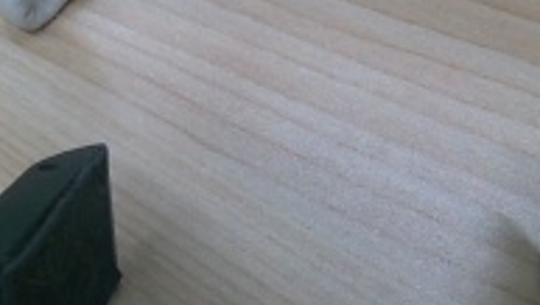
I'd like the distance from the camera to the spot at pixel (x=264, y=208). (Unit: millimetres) 110mm
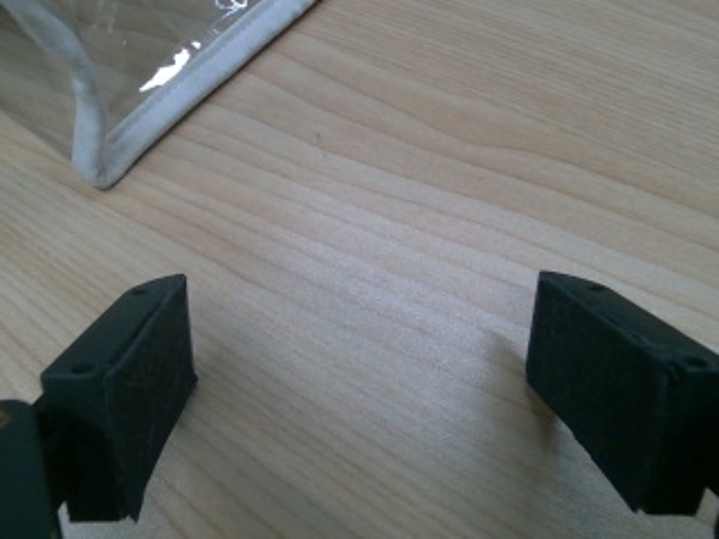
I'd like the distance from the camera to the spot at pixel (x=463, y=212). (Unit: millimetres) 128mm
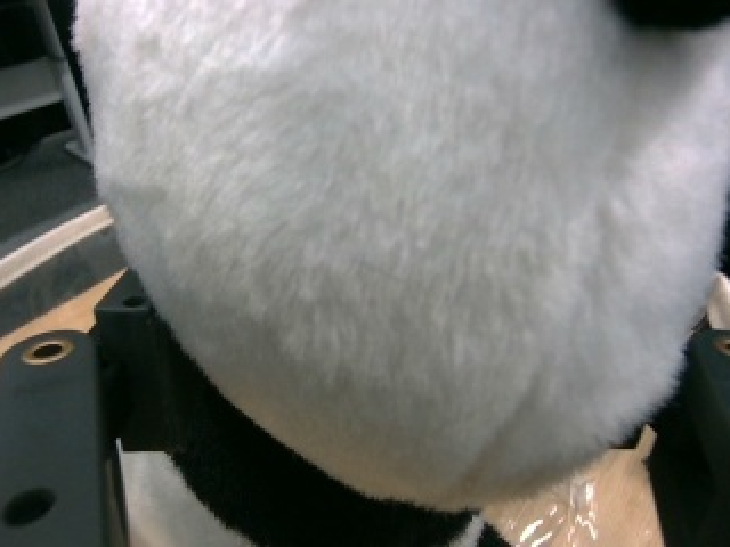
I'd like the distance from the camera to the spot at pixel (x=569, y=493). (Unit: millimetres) 329mm
